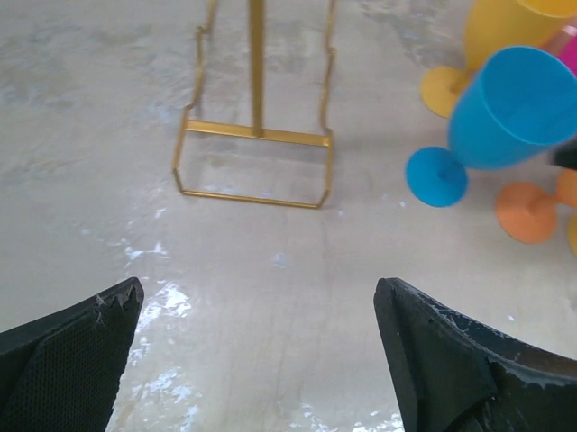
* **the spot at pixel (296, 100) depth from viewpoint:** 46 cm.
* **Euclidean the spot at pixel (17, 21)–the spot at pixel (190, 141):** 26 cm.
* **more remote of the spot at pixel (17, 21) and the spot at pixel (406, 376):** The spot at pixel (17, 21).
